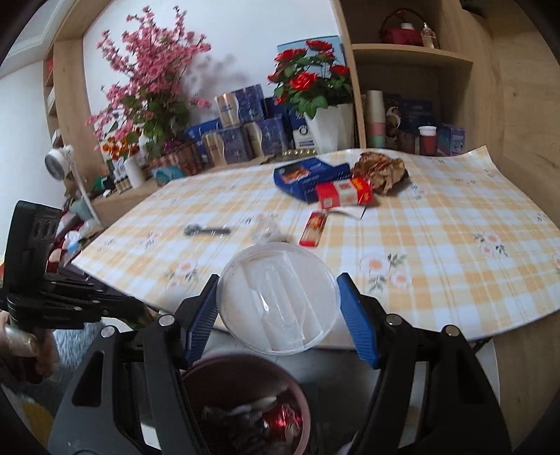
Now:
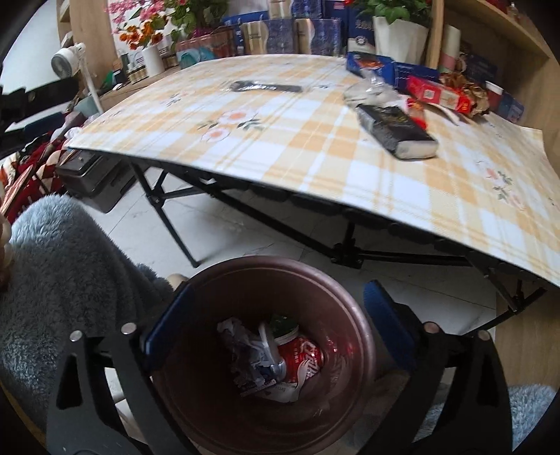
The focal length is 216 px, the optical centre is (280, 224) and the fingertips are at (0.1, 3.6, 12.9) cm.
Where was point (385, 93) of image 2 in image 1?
[274, 232]
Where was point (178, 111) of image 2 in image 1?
[152, 256]
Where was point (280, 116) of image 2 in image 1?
[209, 266]
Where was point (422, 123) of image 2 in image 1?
[310, 244]
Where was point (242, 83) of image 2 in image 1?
[192, 228]
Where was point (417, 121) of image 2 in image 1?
[306, 244]
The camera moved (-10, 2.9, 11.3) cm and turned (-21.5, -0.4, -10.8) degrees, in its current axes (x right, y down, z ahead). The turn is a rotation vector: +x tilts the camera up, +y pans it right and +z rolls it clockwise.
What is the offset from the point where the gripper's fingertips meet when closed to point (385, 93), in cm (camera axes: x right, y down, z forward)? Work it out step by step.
Same point in image 1: (274, 232)
Lens distortion: too large to triangulate
Depth ~ 16.5 cm
Right of the camera ~ 10.4 cm
Down from the camera ~ -12.9 cm
Offset = (right, down, depth) - fingertips = (10.4, -12.9, 16.5) - (0.1, 3.6, 12.9) = (10.3, -16.5, 3.6) cm
Between the fingers? no
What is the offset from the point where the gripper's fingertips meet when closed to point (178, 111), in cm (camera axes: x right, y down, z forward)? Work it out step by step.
Same point in image 1: (152, 256)
Lens distortion: too large to triangulate
Depth ~ 22.8 cm
Right of the camera ~ -13.2 cm
Down from the camera ~ -14.6 cm
Offset = (right, down, depth) - fingertips = (-13.2, -14.6, 22.8) - (0.1, 3.6, 12.9) = (-13.3, -18.2, 9.9) cm
Between the fingers? no
